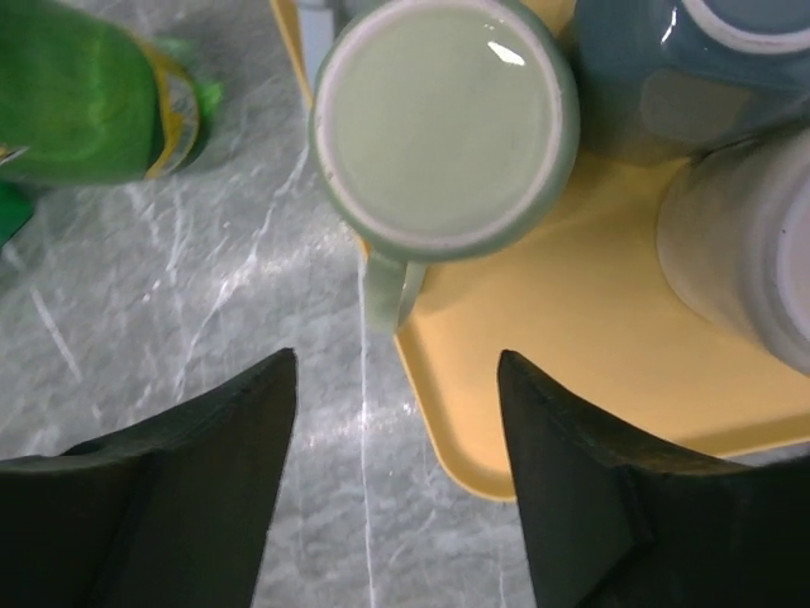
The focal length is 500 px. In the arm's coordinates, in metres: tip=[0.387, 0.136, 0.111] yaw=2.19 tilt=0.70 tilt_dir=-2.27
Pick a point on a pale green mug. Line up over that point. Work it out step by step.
Pale green mug: at (446, 117)
Going straight down, the gripper lands at: (445, 300)
Offset right in the image ~ 0.012 m
Offset up in the image ~ 0.071 m
Image right, in the arm's axes = (cos(yaw), sin(yaw)) = (cos(2.19), sin(2.19)) = (-0.580, 0.814)
Image up, in the arm's axes = (-sin(yaw), cos(yaw)) = (-0.814, -0.580)
Move = offset right * image right + offset up * image up = 0.012 * (-0.580, 0.814) + 0.071 * (-0.814, -0.580) = (-0.065, -0.031) m
Goal = tip + move = (0.387, 0.136) + (-0.065, -0.031) = (0.322, 0.105) m
Distance to move = sqrt((-0.065)**2 + (-0.031)**2) = 0.072 m
Lined up already (within 0.02 m)? 0.072 >= 0.02, so no
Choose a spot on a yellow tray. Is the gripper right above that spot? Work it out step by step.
Yellow tray: at (577, 298)
Going straight down, the gripper lands at: (445, 300)
Offset right in the image ~ 0.061 m
Offset up in the image ~ 0.003 m
Image right, in the arm's axes = (cos(yaw), sin(yaw)) = (cos(2.19), sin(2.19)) = (-0.580, 0.814)
Image up, in the arm's axes = (-sin(yaw), cos(yaw)) = (-0.814, -0.580)
Move = offset right * image right + offset up * image up = 0.061 * (-0.580, 0.814) + 0.003 * (-0.814, -0.580) = (-0.038, 0.048) m
Goal = tip + move = (0.387, 0.136) + (-0.038, 0.048) = (0.349, 0.184) m
Distance to move = sqrt((-0.038)**2 + 0.048**2) = 0.061 m
Lined up (within 0.02 m)? 0.061 >= 0.02, so no
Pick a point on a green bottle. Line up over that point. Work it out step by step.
Green bottle: at (99, 108)
Going straight down, the gripper lands at: (445, 300)
Offset right in the image ~ -0.116 m
Offset up in the image ~ 0.080 m
Image right, in the arm's axes = (cos(yaw), sin(yaw)) = (cos(2.19), sin(2.19)) = (-0.580, 0.814)
Image up, in the arm's axes = (-sin(yaw), cos(yaw)) = (-0.814, -0.580)
Move = offset right * image right + offset up * image up = -0.116 * (-0.580, 0.814) + 0.080 * (-0.814, -0.580) = (0.002, -0.141) m
Goal = tip + move = (0.387, 0.136) + (0.002, -0.141) = (0.389, -0.005) m
Distance to move = sqrt(0.002**2 + (-0.141)**2) = 0.141 m
Lined up already (within 0.02 m)? 0.141 >= 0.02, so no
